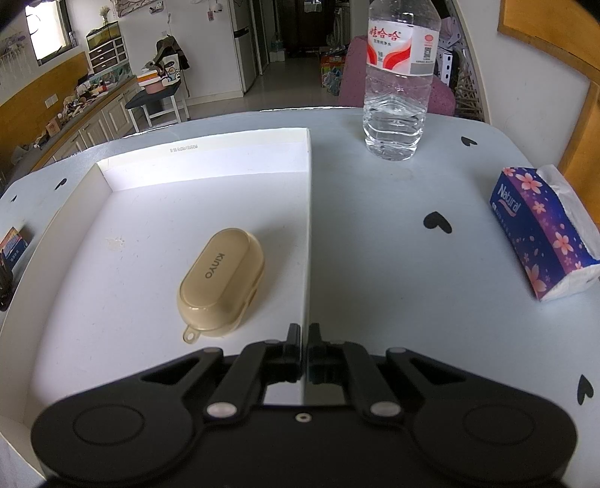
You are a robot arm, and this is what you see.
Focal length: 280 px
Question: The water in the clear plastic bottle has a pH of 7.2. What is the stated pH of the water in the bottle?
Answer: 7.2

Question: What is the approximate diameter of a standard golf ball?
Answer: About 43 millimetres

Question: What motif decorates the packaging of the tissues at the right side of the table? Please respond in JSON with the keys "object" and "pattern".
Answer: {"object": "tissue pack", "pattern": "flowers"}

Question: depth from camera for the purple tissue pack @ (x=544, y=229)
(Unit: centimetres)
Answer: 15.9 cm

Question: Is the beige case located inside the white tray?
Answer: Yes, the beige case is inside the white tray.

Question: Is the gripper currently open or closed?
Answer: It is closed.

